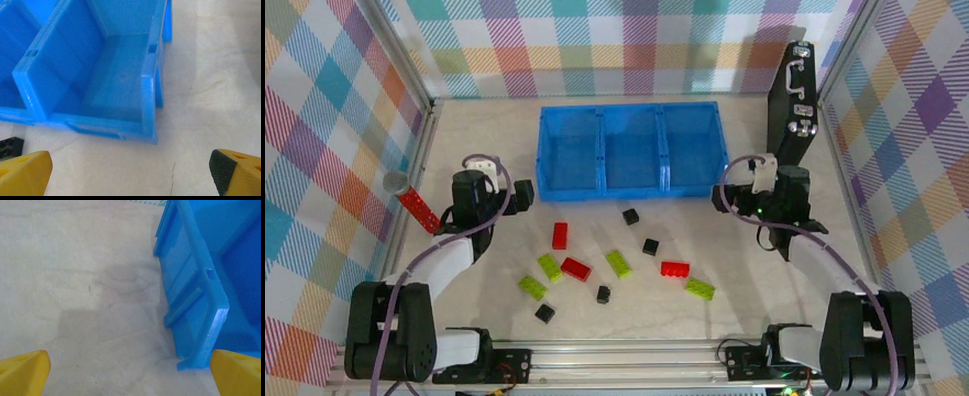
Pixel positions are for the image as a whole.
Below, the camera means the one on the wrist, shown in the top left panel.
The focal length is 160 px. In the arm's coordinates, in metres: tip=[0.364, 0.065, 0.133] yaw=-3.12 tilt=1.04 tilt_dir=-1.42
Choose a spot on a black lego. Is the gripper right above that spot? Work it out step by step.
Black lego: at (10, 147)
Going straight down, the gripper lands at: (152, 180)
Error right in the picture ≈ -0.215 m
Error up in the picture ≈ 0.049 m
Picture right, in the arm's axes = (cos(yaw), sin(yaw)) = (cos(-3.12), sin(-3.12)) = (-1.000, -0.022)
Picture up, in the arm's axes = (-sin(yaw), cos(yaw)) = (0.022, -1.000)
Move = error right · picture right + error up · picture up = -0.215 · (-1.000, -0.022) + 0.049 · (0.022, -1.000) = (0.216, -0.044) m
New position = tip + move = (0.364, 0.065) + (0.216, -0.044) = (0.580, 0.021) m
Distance to move = √(0.216² + (-0.044)²) = 0.220 m
Lined up (within 0.02 m)? 0.220 ≥ 0.02, so no
